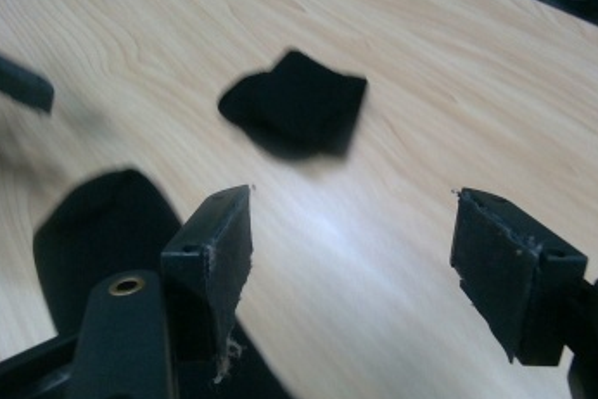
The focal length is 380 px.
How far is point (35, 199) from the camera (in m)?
0.243
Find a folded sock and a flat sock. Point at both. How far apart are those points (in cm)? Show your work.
Folded sock: at (296, 102), depth ≈ 25.8 cm
Flat sock: at (106, 242), depth ≈ 22.0 cm
Difference across the image ≈ 14.3 cm
Depth difference = 25.8 - 22.0 = 3.8 cm
Straight-line distance = √(difference across the image² + depth difference²) = √(14.3² + 3.8²) = 14.8 cm
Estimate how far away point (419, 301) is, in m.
0.206
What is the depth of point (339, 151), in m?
0.267
